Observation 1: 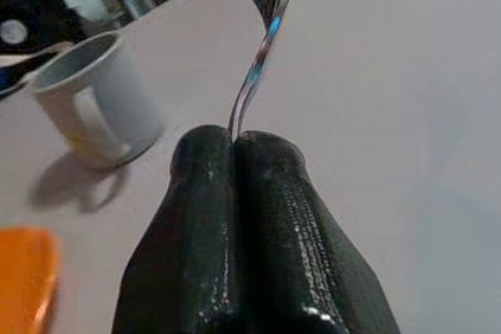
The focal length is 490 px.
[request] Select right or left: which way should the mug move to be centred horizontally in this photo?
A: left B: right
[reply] B
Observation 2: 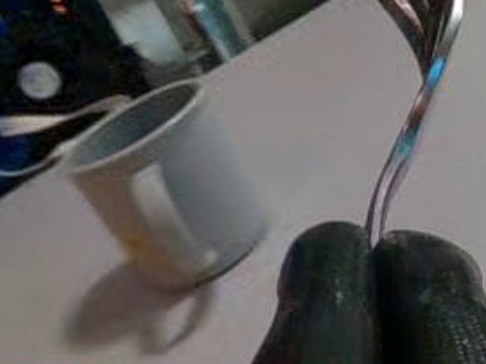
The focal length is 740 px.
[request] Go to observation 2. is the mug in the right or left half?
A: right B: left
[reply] B
